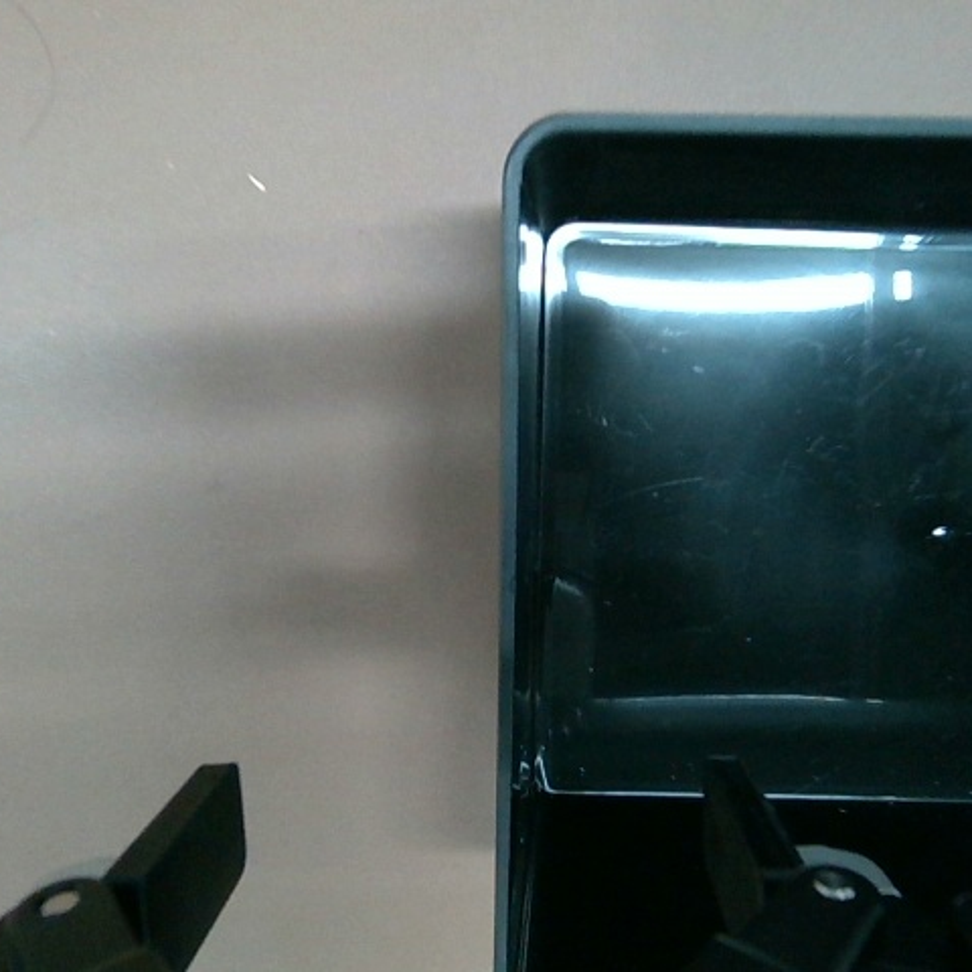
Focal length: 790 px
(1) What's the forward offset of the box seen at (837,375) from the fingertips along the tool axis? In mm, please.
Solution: About 118 millimeters.
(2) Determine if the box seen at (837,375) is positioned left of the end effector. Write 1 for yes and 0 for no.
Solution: 0
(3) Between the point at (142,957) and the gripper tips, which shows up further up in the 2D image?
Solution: The gripper tips.
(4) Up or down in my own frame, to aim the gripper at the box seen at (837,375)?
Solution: Up.
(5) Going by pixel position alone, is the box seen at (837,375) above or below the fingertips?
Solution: Above.
